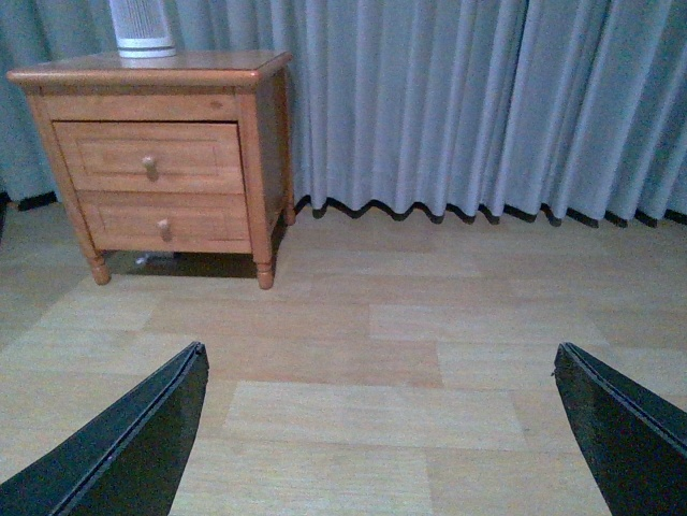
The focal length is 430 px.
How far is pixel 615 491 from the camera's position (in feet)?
0.268

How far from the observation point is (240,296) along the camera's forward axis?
1021 mm

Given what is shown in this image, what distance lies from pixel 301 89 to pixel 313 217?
422 mm

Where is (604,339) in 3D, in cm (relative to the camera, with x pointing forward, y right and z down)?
(93.5, 57.5, 16.7)

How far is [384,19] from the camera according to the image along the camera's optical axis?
103.0cm

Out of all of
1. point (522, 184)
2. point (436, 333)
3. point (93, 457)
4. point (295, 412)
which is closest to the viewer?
point (93, 457)

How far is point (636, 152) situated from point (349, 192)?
2.678 ft

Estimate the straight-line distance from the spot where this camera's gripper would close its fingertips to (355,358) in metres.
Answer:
0.790

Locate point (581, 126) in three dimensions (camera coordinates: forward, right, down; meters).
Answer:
(1.151, 0.644, -0.371)

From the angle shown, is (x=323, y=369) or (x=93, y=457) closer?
(x=93, y=457)

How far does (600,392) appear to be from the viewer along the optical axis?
0.275 ft

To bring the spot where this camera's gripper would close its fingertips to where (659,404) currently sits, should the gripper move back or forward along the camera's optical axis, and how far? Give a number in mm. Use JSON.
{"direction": "back", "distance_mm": 23}

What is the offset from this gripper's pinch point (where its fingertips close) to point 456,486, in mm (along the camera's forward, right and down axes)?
(532, 160, 310)

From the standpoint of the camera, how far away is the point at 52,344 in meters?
0.868

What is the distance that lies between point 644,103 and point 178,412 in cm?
139.9

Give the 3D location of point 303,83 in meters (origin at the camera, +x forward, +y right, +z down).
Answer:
(1.098, -0.105, -0.463)

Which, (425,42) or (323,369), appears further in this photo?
(425,42)

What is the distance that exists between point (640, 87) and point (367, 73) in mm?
684

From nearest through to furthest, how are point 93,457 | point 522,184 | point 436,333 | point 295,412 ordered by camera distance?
point 93,457, point 295,412, point 436,333, point 522,184

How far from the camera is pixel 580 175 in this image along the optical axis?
1.250m

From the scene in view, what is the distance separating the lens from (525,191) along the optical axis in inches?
50.33

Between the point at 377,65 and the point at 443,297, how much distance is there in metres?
0.609

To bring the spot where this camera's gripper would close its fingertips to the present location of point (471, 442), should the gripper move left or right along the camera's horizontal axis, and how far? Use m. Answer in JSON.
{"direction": "right", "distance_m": 0.203}

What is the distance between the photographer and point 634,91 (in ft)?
3.516

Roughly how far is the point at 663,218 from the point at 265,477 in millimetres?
1496

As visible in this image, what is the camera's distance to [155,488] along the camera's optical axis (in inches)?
3.10

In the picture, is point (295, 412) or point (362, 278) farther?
point (362, 278)
